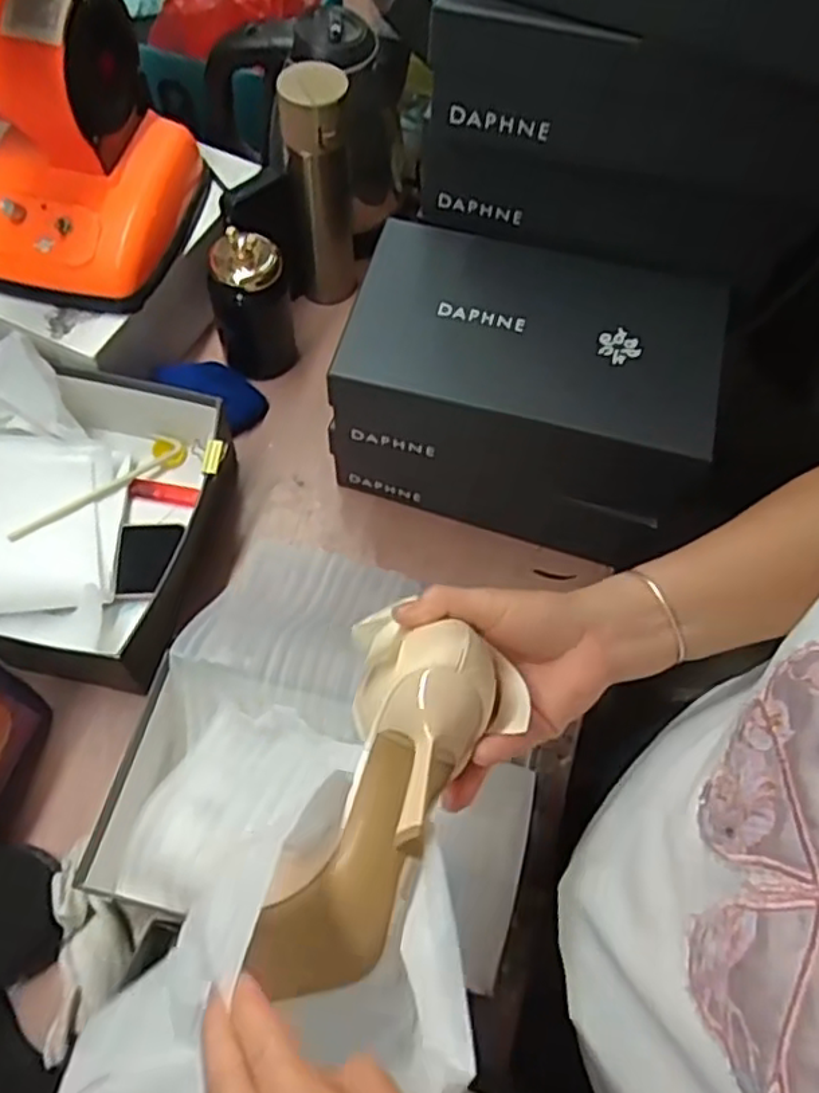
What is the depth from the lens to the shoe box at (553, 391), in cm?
67.6
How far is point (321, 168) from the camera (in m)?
0.779
